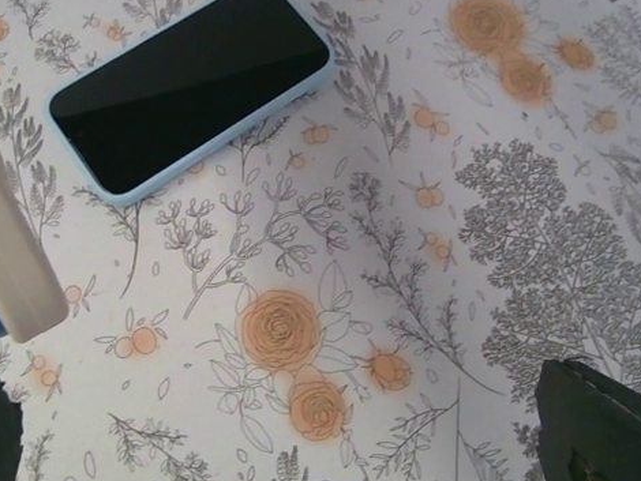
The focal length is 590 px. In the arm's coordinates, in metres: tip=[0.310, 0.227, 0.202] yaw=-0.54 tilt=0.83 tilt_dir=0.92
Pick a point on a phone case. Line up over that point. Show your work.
Phone case: pixel (120, 200)
Where the gripper would land: (242, 417)
Gap right in the image ≈ -0.063 m
Gap up in the image ≈ 0.102 m
Image right, in the arm's axes = (cos(yaw), sin(yaw)) = (cos(-0.54), sin(-0.54)) = (0.858, -0.514)
Image up, in the arm's axes = (-sin(yaw), cos(yaw)) = (0.514, 0.858)
Move = gap right × image right + gap up × image up = -0.063 × (0.858, -0.514) + 0.102 × (0.514, 0.858) = (-0.002, 0.120) m
Target = tip + move = (0.310, 0.227) + (-0.002, 0.120) = (0.308, 0.347) m
Length of the move = √((-0.002)² + 0.120²) = 0.120 m
Already lined up (within 0.02 m)? 0.120 ≥ 0.02, so no
